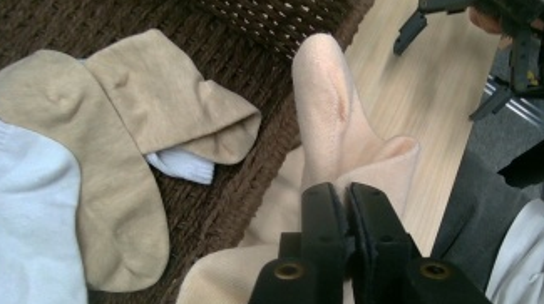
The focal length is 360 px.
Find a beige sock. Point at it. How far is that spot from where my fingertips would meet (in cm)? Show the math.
Where the fingertips would meet: at (337, 214), depth ~ 11.4 cm
Beige sock: at (44, 94), depth ~ 22.1 cm
Forward = object depth - fingertip depth = 22.1 - 11.4 = 10.7 cm
Right of the fingertips ~ -17.1 cm
Down from the fingertips ~ -6.7 cm
Straight-line distance = sqrt(forward**2 + right**2 + down**2) = sqrt(10.7**2 + (-17.1)**2 + (-6.7)**2) = 21.3 cm
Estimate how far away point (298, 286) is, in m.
0.07
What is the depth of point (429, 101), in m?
0.37
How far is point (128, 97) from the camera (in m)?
0.25
